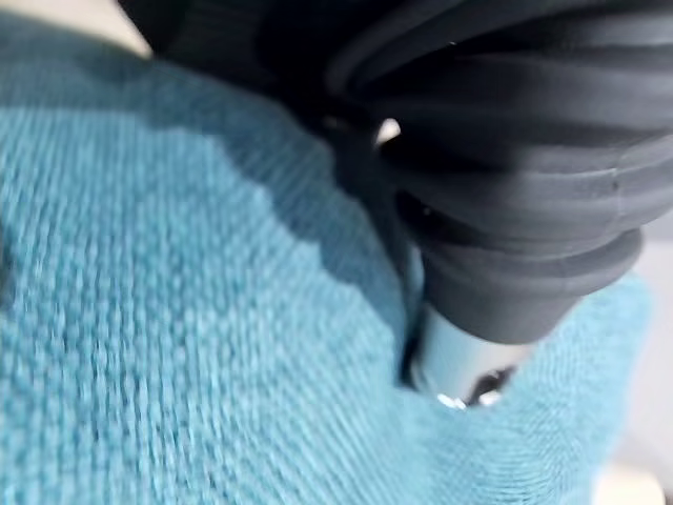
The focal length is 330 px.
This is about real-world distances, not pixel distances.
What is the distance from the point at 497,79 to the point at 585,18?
0.043 ft

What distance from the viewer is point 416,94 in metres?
0.07

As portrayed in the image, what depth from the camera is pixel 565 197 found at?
0.06 m

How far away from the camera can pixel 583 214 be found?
2.47 inches

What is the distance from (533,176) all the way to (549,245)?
0.01 m

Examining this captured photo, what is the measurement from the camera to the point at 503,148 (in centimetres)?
6.8

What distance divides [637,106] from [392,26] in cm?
4.2

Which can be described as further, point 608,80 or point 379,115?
point 379,115

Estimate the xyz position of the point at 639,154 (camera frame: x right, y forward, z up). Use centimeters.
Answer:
(5.4, 5.9, 2.1)

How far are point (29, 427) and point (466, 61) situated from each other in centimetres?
10.7

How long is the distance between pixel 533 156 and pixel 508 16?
0.02 meters

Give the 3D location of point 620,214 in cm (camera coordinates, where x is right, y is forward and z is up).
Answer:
(5.5, 6.6, 1.1)

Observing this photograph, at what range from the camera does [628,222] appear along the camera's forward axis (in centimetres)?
7.1

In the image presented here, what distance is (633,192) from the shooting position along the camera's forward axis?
0.06 metres

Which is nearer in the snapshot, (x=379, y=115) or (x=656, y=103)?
(x=656, y=103)

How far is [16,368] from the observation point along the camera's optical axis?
0.212 ft

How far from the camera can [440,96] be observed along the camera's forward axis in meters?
0.06

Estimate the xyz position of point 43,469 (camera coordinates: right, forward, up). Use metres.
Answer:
(-0.057, 0.062, -0.038)

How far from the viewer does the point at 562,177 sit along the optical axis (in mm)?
63

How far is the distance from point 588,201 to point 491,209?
0.02 metres

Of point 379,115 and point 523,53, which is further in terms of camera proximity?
point 379,115
